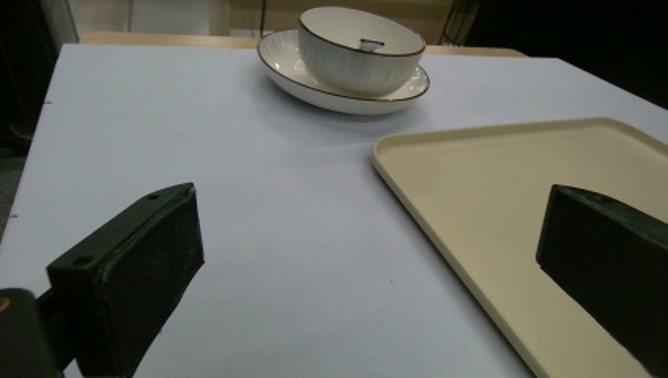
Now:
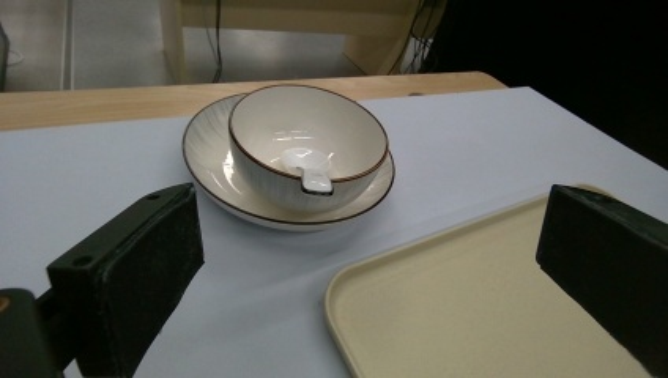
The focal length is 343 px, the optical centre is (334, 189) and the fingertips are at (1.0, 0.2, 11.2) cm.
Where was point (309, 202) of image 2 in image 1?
[362, 73]
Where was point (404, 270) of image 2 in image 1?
[438, 148]
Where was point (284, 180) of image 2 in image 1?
[344, 52]
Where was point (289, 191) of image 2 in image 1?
[346, 62]
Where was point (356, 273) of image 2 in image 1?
[398, 141]
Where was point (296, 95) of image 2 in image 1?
[351, 15]
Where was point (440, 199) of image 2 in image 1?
[470, 117]
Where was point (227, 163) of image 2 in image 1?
[297, 64]
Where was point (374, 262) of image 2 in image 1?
[413, 136]
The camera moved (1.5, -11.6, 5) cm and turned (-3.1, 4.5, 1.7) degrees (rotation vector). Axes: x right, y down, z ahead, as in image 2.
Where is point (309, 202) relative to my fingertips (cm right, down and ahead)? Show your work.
Same point in image 1: (362, 73)
Lens distortion: small
Corrected for the turn = (362, 73) rotated by (3.1, -4.5, -1.7) degrees = (331, 52)
Disparity in y = 52 - 202 = -150 px
Pixels from centre = 52 - 189 = -137 px
Depth = (focal length · move down - pixels from centre · move ahead) / disparity = (343 · (-11.6) - (-137) · 5) / (-150) = (-3978.8 - (-685)) / (-150) = -3293.8 / (-150) = 22.0 cm
Right of the camera = (x - centre x) · depth / focal length = (309 - 334) · 22.0 / 343 = -1.6 cm
Down from the camera = (y - centre y) · depth / focal length = (202 - 189) · 22.0 / 343 = 0.8 cm
Offset = (right, down, depth) - fingertips = (-1.6, 0.8, 22.0) - (1.0, 0.2, 11.2) = (-2.6, 0.6, 10.8) cm
Would the fingertips close on that exact spot? no
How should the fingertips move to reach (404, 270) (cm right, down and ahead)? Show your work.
Same point in image 1: (438, 148)
Lens distortion: small
Corrected for the turn = (438, 148) rotated by (3.1, -4.5, -1.7) degrees = (408, 127)
Disparity in y = 127 - 270 = -143 px
Pixels from centre = 127 - 189 = -62 px
Depth = (focal length · move down - pixels from centre · move ahead) / disparity = (343 · (-11.6) - (-62) · 5) / (-143) = (-3978.8 - (-310)) / (-143) = -3668.8 / (-143) = 25.7 cm
Right of the camera = (x - centre x) · depth / focal length = (404 - 334) · 25.7 / 343 = 5.2 cm
Down from the camera = (y - centre y) · depth / focal length = (270 - 189) · 25.7 / 343 = 6.1 cm
Offset = (right, down, depth) - fingertips = (5.2, 6.1, 25.7) - (1.0, 0.2, 11.2) = (4.2, 5.9, 14.5) cm
Would the fingertips close on that exact spot? no
